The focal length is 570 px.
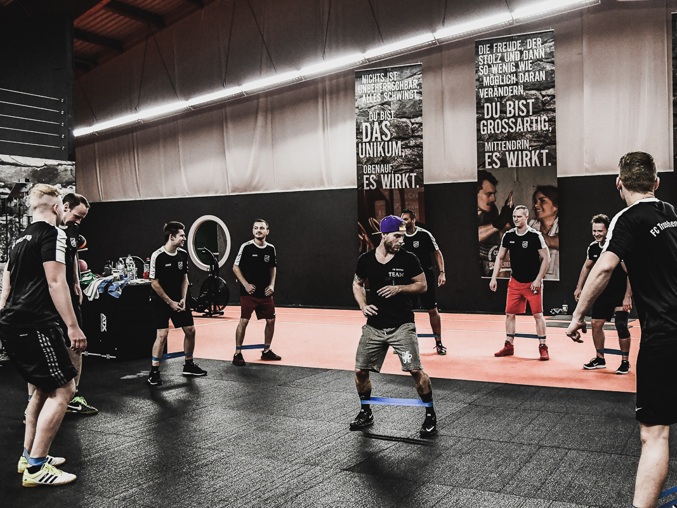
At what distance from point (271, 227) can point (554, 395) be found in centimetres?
992

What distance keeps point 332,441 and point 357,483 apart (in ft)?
2.65

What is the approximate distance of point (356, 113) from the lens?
12.3 m

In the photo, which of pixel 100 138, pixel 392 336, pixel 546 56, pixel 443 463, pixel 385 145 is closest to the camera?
pixel 443 463

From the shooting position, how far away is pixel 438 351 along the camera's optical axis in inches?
293

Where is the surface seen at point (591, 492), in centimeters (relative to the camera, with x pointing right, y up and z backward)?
(139, -131, -301)

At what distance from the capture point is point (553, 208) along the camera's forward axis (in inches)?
402

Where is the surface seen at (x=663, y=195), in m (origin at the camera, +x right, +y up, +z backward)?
(5.75, 1.03, -9.57)

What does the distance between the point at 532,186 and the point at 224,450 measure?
8130 millimetres

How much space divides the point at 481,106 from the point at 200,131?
7.72 m

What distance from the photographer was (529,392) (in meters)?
5.25

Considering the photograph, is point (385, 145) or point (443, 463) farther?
point (385, 145)

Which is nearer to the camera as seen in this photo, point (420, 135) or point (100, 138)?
point (420, 135)

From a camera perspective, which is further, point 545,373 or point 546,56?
point 546,56

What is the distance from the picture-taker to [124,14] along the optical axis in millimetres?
14239

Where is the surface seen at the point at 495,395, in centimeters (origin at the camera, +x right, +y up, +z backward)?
(147, -133, -521)

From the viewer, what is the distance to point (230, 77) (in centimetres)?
1407

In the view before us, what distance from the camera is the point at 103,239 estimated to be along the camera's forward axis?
17813 millimetres

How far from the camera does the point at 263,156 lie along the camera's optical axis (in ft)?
46.3

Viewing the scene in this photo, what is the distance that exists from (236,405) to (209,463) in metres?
1.46

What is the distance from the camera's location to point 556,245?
400 inches

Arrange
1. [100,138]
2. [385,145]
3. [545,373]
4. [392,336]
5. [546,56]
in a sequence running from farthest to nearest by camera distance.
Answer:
1. [100,138]
2. [385,145]
3. [546,56]
4. [545,373]
5. [392,336]

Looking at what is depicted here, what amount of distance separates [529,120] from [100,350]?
8.13m
